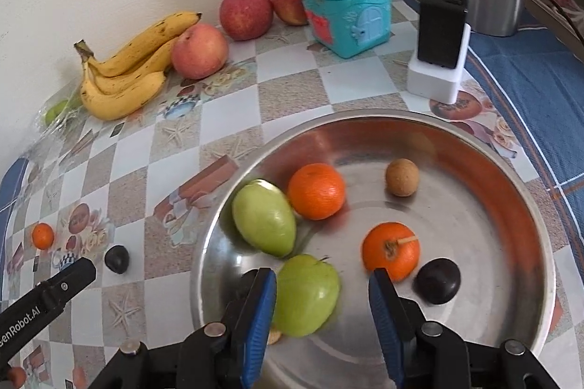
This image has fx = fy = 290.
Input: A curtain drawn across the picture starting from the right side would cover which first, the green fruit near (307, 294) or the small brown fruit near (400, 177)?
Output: the small brown fruit
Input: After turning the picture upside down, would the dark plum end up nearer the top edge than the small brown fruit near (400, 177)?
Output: yes
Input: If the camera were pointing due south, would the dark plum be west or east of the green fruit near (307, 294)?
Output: west
